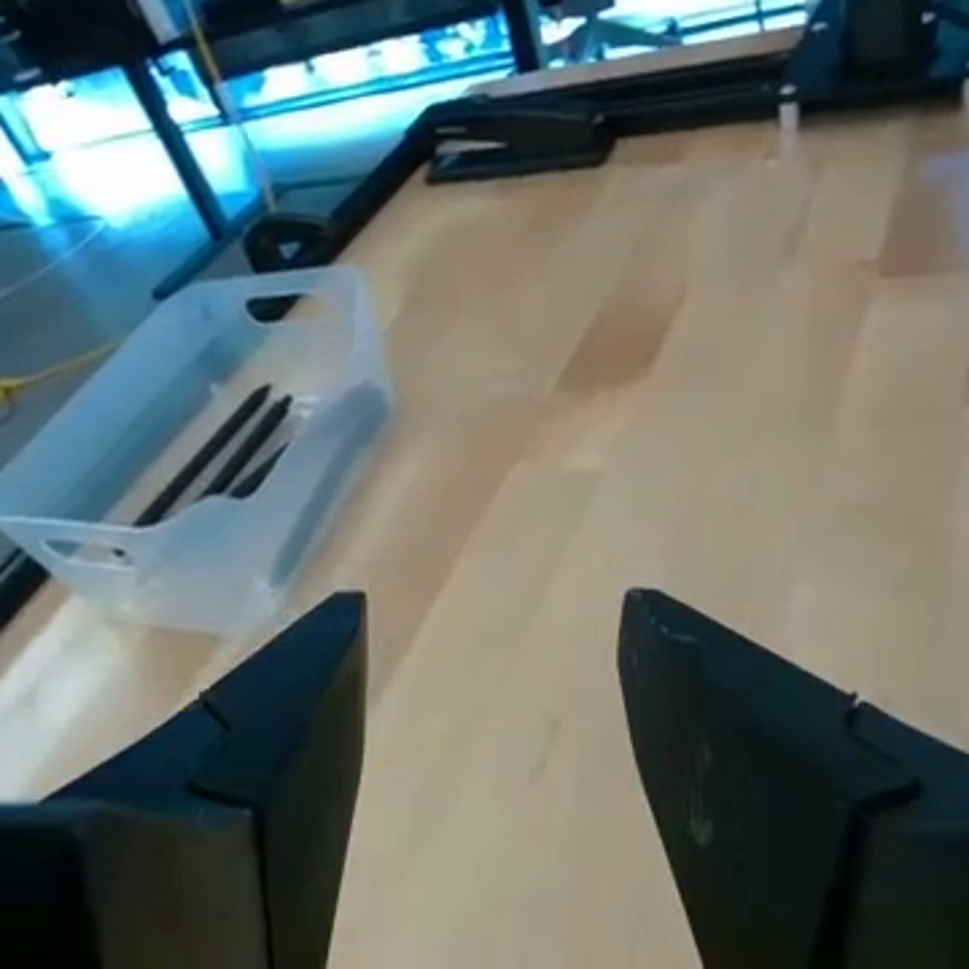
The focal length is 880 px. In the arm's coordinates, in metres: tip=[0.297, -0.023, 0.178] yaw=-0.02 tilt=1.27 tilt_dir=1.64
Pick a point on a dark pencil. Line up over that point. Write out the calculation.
Dark pencil: pixel (216, 445)
Where the gripper would land: below the image
Error right in the image ≈ -0.178 m
Error up in the image ≈ 0.348 m
Image right, in the arm's axes = (cos(yaw), sin(yaw)) = (cos(-0.02), sin(-0.02)) = (1.000, -0.020)
Image up, in the arm's axes = (-sin(yaw), cos(yaw)) = (0.020, 1.000)
Move = error right · image right + error up · image up = -0.178 · (1.000, -0.020) + 0.348 · (0.020, 1.000) = (-0.171, 0.352) m
Target = tip + move = (0.297, -0.023) + (-0.171, 0.352) = (0.126, 0.329) m
Length of the move = √((-0.171)² + 0.352²) = 0.391 m
Lined up before the move (within 0.02 m)? 0.391 ≥ 0.02, so no
